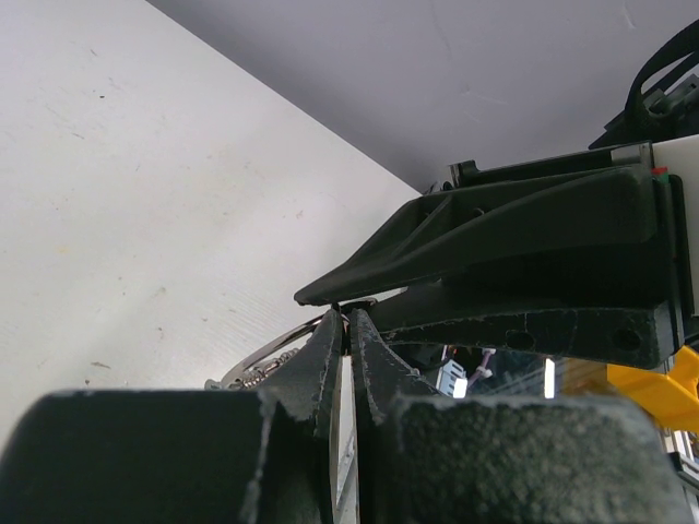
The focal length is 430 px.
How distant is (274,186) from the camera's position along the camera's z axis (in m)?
0.566

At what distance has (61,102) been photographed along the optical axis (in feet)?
1.562

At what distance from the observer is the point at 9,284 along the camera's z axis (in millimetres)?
356

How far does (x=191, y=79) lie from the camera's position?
1.967 ft

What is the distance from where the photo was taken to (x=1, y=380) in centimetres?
32.0

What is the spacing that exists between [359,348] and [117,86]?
1.856 feet

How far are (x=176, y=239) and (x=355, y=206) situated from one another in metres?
0.261

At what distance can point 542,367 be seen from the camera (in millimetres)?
634

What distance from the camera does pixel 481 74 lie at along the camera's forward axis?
62.1 centimetres

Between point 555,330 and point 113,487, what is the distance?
0.147 meters

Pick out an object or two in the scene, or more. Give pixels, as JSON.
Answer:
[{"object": "thin silver keyring", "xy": [268, 352]}]

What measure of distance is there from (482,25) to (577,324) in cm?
56.6

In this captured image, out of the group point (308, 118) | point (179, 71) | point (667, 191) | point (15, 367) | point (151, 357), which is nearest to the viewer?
point (667, 191)

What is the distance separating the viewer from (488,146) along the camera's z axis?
688mm

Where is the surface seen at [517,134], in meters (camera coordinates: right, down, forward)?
(0.259, -0.204, 0.661)

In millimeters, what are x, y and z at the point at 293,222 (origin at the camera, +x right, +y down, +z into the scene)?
(-72, -56, 547)

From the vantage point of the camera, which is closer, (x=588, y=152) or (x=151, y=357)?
(x=588, y=152)

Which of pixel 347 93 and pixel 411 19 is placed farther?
pixel 347 93
